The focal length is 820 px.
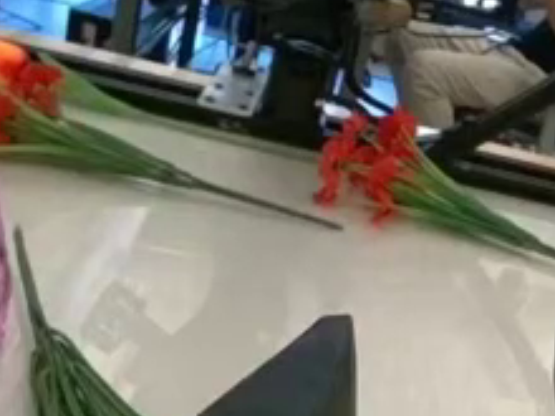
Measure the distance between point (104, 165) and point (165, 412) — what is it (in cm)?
27.1

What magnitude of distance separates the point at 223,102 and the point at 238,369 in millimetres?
392

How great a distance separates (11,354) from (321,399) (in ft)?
1.100

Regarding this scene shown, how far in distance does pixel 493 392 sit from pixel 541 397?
0.029m

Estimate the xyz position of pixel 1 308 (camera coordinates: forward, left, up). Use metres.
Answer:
(0.388, 0.124, -0.046)

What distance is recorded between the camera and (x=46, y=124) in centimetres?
59.1

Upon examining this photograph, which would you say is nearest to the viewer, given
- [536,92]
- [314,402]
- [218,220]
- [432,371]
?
[314,402]

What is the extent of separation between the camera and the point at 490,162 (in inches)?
31.41

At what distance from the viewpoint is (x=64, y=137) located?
593 millimetres

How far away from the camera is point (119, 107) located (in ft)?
2.378

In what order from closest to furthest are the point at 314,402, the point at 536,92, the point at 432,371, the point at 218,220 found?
the point at 314,402, the point at 432,371, the point at 218,220, the point at 536,92

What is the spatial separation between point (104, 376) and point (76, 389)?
39mm

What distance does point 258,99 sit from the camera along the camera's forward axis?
2.525 ft

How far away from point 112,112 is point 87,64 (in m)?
0.115

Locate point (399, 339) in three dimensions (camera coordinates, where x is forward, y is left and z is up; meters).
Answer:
(0.468, -0.072, -0.076)

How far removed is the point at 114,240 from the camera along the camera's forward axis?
512 mm

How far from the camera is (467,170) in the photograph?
0.764 m

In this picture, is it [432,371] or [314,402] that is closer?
[314,402]

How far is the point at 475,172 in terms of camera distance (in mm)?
763

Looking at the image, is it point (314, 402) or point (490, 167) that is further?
point (490, 167)

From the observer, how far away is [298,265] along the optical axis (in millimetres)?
530

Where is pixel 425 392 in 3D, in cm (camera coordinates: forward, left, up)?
(42.3, -7.8, -9.7)
